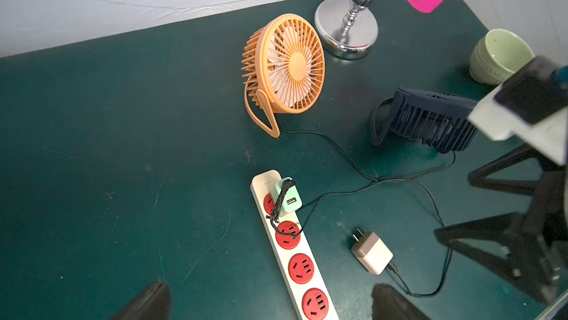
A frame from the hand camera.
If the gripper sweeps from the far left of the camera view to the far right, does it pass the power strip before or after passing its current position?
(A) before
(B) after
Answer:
(B)
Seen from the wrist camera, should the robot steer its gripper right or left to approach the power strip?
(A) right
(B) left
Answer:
(A)
